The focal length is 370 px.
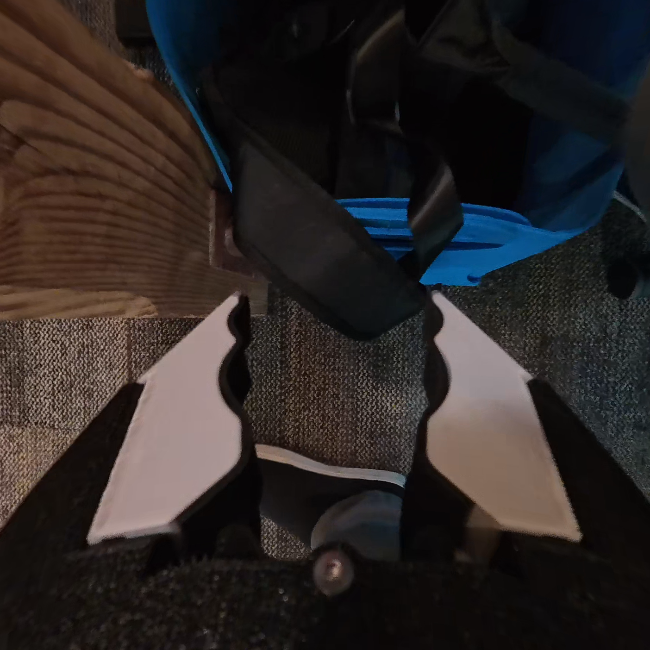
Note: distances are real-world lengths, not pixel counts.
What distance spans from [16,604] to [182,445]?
30mm

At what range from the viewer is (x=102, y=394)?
0.637m

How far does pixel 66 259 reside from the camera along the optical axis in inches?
8.21

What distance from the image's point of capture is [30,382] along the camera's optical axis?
65.2 cm

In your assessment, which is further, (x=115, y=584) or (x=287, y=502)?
(x=287, y=502)

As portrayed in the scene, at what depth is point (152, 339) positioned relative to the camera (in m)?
0.627

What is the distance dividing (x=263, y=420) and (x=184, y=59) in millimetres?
512

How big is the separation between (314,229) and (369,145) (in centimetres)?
6.4

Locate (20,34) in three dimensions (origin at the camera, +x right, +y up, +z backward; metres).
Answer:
(-0.137, 0.131, -0.178)

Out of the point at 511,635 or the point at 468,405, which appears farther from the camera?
the point at 468,405

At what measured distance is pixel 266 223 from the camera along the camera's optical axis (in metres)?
0.149

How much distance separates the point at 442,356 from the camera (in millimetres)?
97

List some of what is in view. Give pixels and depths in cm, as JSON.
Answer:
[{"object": "blue bin", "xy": [185, 9], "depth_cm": 20.0}, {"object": "white sole", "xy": [351, 474], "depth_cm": 58.5}, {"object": "black strap", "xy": [320, 259], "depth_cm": 14.8}, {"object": "wooden plank", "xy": [17, 153], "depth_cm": 17.9}]

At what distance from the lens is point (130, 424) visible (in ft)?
0.263

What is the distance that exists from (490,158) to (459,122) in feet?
0.136

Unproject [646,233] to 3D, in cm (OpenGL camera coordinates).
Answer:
(48.1, 13.6, -53.7)

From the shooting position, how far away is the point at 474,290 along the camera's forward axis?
565 millimetres
